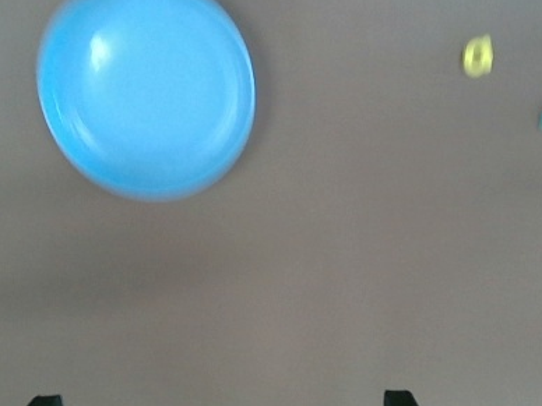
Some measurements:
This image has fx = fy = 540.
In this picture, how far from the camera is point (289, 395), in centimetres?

62.3 centimetres

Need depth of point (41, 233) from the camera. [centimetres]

55.5 centimetres

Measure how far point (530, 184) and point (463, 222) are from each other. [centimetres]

7.5 centimetres

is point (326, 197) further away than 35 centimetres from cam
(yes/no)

yes

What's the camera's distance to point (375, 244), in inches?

22.2 inches

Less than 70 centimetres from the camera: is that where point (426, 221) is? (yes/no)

yes

